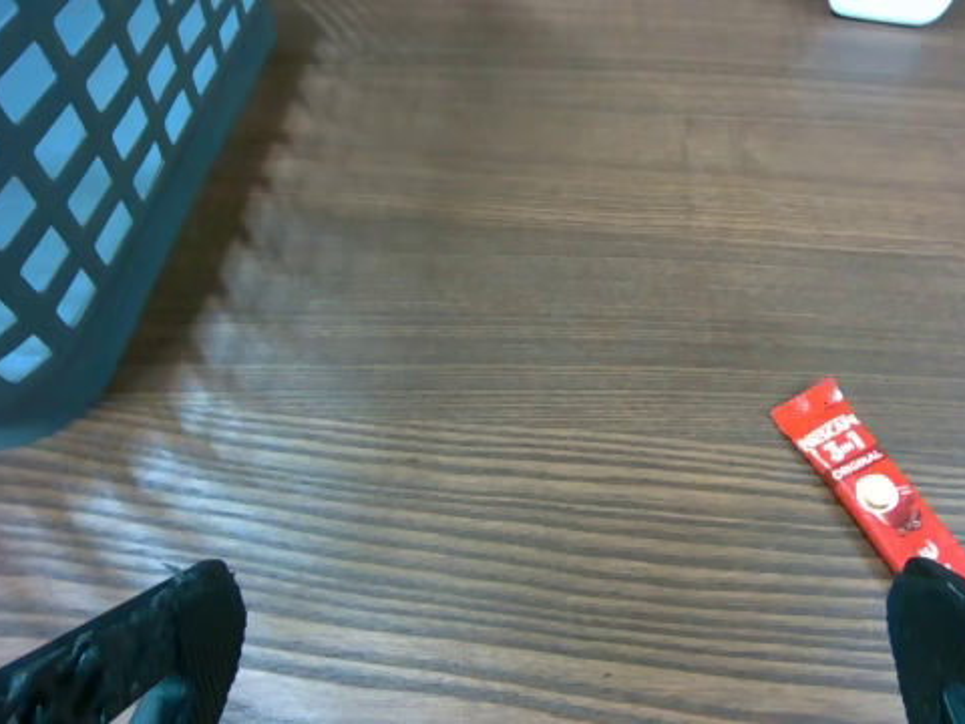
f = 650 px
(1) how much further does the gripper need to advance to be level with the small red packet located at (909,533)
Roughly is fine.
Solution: about 13 centimetres
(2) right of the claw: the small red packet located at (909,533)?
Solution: yes
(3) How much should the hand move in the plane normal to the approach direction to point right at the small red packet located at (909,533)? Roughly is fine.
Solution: 14 centimetres right / 10 centimetres down
